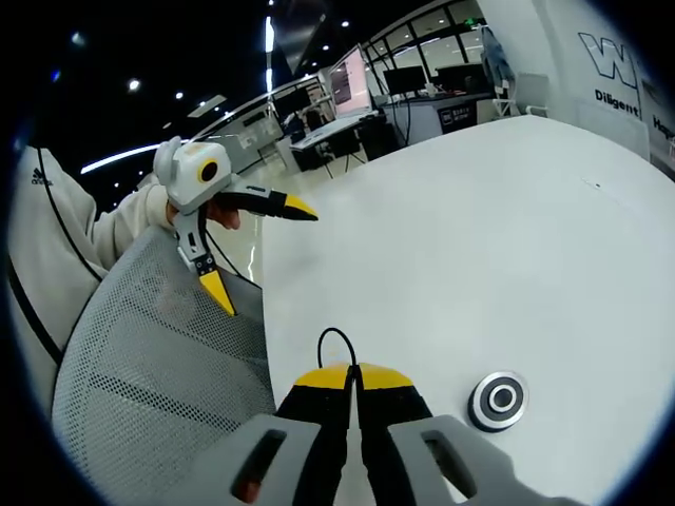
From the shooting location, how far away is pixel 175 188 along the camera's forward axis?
0.17 m

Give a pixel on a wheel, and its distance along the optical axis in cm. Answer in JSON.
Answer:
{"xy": [498, 400], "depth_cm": 9.6}

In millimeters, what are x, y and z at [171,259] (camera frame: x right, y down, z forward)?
(-219, 1, 213)

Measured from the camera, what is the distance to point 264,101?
4250mm

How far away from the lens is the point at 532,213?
21.9 cm

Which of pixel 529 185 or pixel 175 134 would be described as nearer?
pixel 529 185

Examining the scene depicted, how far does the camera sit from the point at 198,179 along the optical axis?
0.18 metres

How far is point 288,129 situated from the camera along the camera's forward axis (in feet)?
10.97

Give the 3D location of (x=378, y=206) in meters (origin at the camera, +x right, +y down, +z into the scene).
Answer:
(0.050, -0.088, 0.363)

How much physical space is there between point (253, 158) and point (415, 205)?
19.110 feet

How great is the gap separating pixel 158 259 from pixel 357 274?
246mm

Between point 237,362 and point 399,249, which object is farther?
point 399,249

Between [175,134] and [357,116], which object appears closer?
[357,116]

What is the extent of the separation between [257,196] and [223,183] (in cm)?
4.8

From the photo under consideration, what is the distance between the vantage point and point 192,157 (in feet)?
0.54

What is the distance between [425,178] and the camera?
380 mm

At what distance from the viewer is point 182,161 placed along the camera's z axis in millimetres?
159

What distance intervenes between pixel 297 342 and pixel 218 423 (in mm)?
123
